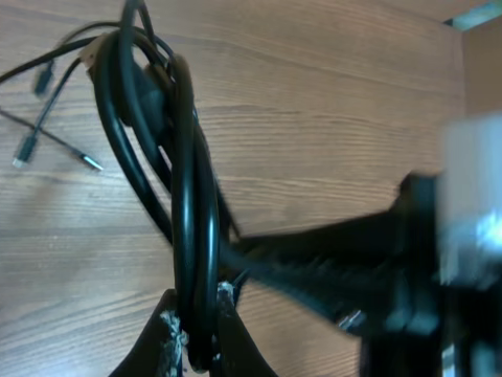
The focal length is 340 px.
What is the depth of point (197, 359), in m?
0.086
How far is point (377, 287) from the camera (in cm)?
13.7
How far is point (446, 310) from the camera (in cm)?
13.0
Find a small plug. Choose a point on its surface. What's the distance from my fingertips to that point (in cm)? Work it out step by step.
Where the fingertips would meet: pixel (199, 309), depth ≈ 9.5 cm
Small plug: pixel (28, 142), depth ≈ 43.0 cm
Ahead = object depth - fingertip depth = 43.0 - 9.5 = 33.5 cm
Right of the fingertips ≈ -22.1 cm
Down from the fingertips ≈ -9.2 cm
Total distance = √(ahead² + right² + down²) = √(33.5² + (-22.1)² + (-9.2)²) = 41.2 cm
